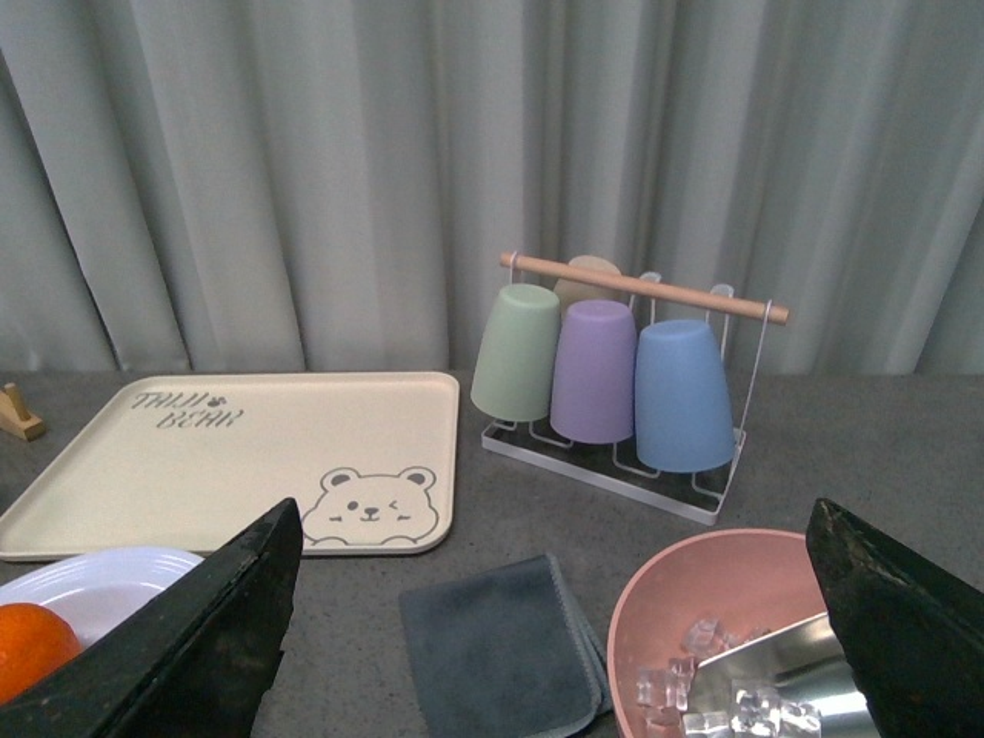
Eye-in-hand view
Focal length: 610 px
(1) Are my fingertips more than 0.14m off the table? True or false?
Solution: True
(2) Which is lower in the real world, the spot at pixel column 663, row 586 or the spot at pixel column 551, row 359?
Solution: The spot at pixel column 663, row 586 is lower.
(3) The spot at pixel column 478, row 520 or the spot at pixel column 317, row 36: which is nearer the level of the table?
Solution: It's the spot at pixel column 478, row 520.
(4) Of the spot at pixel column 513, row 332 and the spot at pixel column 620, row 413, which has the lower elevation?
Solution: The spot at pixel column 620, row 413 is lower.
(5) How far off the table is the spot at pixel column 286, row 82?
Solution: It's 0.323m up.
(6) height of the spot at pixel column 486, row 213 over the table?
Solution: It's 0.191m up.
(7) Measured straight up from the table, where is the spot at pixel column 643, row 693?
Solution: Its height is 0.041m.
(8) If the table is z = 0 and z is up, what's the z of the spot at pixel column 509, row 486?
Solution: It's 0.000m up.
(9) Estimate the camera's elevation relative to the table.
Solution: The camera is at 0.373m.
